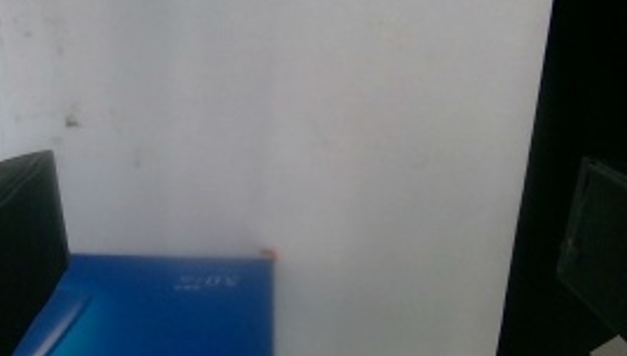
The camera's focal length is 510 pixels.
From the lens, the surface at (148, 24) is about 26cm away.
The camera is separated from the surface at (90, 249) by 30cm.
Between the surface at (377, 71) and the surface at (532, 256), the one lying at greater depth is the surface at (532, 256).
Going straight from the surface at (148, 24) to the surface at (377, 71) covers 13cm.
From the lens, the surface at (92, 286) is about 26cm away.
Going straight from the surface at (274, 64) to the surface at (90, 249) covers 16cm.
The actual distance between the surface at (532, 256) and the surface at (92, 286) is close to 31cm.
